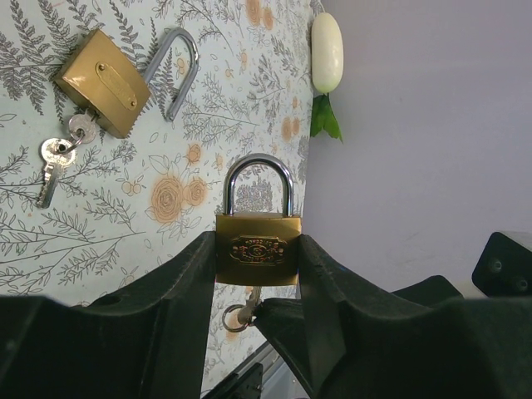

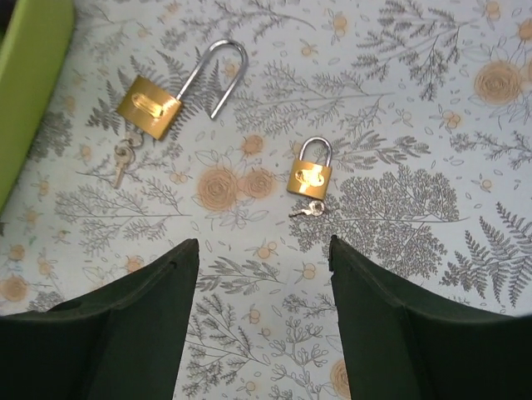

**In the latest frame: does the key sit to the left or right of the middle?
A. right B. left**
B.

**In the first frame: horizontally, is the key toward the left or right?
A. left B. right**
A.

